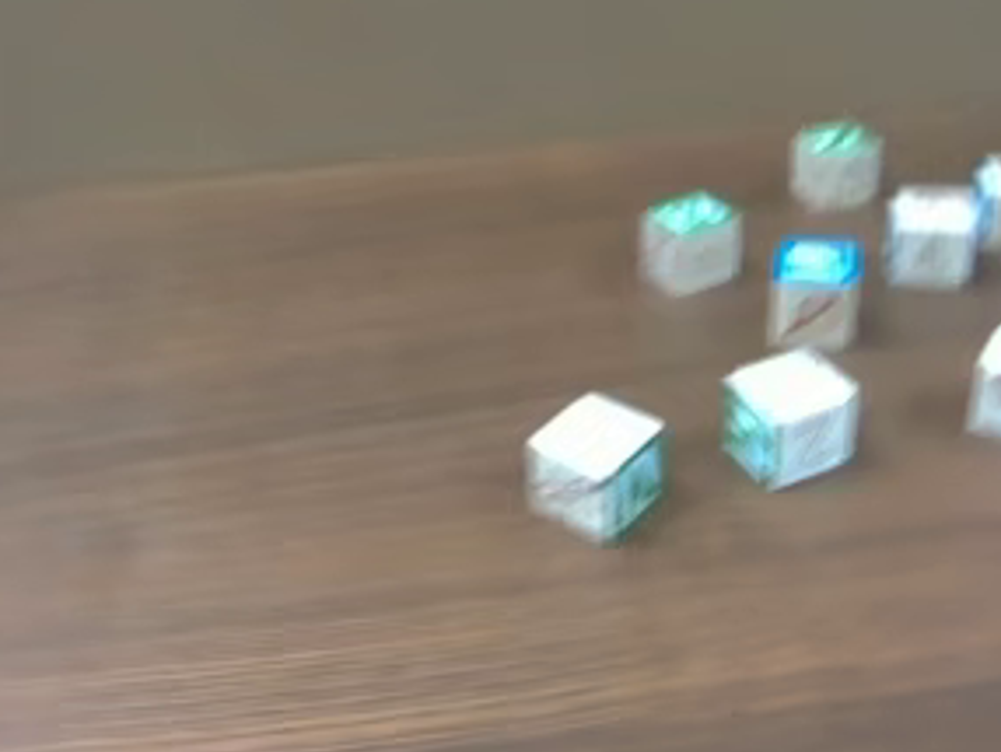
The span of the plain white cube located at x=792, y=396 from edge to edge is 1.6 in.
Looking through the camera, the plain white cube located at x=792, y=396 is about 14.6 in away.
